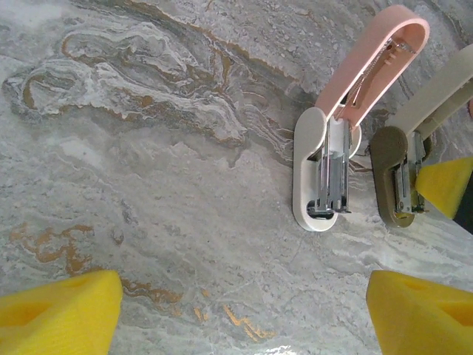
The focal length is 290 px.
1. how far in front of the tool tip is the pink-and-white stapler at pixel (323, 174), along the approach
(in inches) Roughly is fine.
3
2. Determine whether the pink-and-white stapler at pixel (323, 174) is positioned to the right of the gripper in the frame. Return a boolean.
True
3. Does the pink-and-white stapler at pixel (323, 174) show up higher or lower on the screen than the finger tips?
Higher
